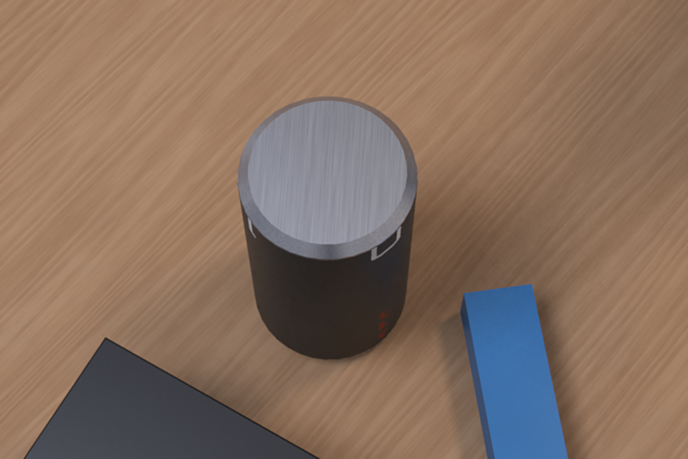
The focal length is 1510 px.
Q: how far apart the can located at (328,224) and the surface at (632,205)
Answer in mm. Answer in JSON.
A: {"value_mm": 192}
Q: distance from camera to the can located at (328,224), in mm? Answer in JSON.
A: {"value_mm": 543}
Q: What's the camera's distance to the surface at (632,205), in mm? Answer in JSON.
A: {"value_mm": 679}
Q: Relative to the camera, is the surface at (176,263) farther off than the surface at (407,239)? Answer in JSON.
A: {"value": true}
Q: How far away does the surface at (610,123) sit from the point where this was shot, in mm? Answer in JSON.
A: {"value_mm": 696}
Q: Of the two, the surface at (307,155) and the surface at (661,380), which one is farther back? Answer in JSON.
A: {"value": "surface at (661,380)"}
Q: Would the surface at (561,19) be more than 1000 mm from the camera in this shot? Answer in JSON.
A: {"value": false}
